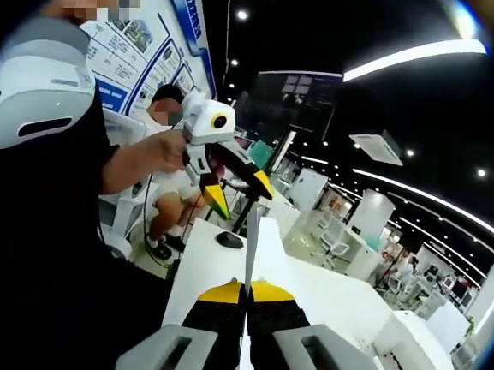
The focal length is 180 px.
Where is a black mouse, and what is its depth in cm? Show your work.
Position in the image: (228, 240)
Endpoints: (218, 234), (240, 248)
Apparent size = sqrt((240 - 218)^2 + (248 - 234)^2) = 26 px
Real size: about 9.2 cm
Depth = focal length * real size / apparent size = 180 * 9.2 / 26 = 63.7 cm
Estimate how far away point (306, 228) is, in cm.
481.8
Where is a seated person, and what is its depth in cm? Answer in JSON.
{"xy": [171, 193], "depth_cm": 114.9}
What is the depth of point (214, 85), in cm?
400.2
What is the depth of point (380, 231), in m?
4.604
